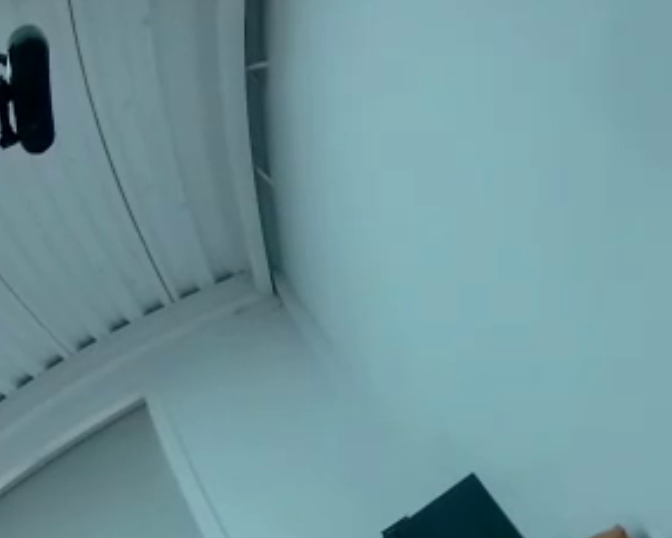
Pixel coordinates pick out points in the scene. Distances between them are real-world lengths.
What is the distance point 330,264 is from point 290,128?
1.906ft

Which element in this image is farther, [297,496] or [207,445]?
[207,445]

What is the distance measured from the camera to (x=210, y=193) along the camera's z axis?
2.04 meters

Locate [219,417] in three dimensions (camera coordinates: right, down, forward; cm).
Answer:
(-67.8, 76.4, 191.0)

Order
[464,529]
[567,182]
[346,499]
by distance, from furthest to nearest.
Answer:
[346,499] > [464,529] > [567,182]

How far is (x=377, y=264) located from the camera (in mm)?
1194

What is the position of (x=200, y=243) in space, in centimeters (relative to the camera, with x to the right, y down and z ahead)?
(-77.6, -16.8, 219.9)

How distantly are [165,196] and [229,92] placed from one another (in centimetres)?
63.0

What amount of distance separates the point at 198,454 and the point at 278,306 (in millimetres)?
1027

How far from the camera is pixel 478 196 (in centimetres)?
70.2

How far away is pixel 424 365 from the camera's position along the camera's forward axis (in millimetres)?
1103

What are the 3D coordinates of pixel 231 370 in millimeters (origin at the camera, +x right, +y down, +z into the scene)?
(-630, 556, 2106)

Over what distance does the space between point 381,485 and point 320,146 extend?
1530mm

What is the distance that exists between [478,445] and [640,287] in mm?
749

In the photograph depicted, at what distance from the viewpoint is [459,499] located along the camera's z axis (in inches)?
37.41

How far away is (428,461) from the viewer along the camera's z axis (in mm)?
1326

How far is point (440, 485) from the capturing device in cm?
129.3

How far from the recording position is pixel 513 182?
2.000ft

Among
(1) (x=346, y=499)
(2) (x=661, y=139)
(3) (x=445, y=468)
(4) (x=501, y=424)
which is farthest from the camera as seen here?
(1) (x=346, y=499)

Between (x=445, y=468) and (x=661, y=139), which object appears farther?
(x=445, y=468)

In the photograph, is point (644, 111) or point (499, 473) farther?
point (499, 473)

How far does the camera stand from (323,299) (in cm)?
183.5

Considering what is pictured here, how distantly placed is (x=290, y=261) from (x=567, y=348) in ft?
5.75
